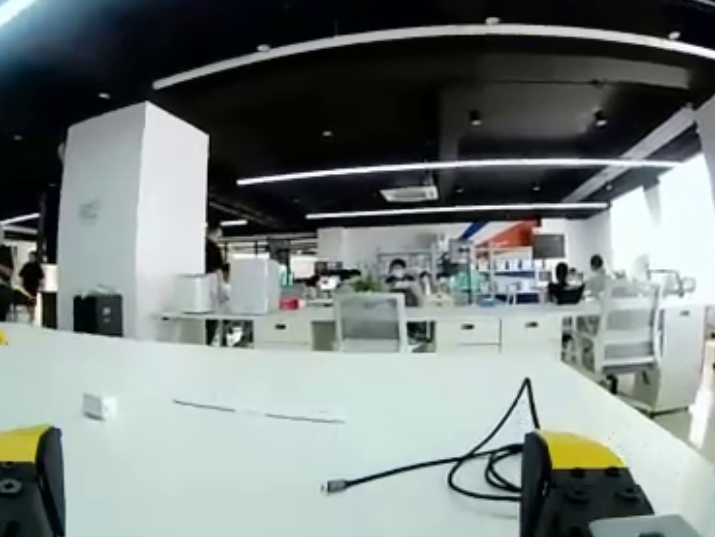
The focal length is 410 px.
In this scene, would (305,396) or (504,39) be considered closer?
(305,396)

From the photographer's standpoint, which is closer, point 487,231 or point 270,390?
point 270,390

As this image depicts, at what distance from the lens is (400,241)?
19.188ft

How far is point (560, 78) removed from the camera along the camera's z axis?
10.832 ft

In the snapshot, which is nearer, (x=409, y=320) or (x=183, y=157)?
(x=409, y=320)

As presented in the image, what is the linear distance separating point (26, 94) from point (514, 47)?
441.0 cm

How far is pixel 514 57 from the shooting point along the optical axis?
3064mm

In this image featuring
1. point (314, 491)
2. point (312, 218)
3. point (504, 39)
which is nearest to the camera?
point (314, 491)

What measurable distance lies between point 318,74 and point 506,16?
1.722 m

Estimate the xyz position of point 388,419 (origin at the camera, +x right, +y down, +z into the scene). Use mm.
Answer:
(52, 225, 586)

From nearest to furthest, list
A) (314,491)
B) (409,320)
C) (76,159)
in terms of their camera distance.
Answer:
1. (314,491)
2. (409,320)
3. (76,159)

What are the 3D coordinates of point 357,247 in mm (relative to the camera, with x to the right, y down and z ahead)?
(3, -305, 5902)

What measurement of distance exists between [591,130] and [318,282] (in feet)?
13.523

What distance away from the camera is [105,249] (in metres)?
2.956

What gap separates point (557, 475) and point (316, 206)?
18.693 ft

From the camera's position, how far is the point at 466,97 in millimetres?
3805

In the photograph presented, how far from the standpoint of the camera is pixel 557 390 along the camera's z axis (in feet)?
2.206

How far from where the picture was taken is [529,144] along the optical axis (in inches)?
191.77

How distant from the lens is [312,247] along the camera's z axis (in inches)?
215.55

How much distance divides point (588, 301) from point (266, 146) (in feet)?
12.695

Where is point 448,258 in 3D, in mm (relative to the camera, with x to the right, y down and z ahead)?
(1317, -134, 5809)

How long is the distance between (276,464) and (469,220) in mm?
5900

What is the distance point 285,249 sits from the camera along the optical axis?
5450 mm
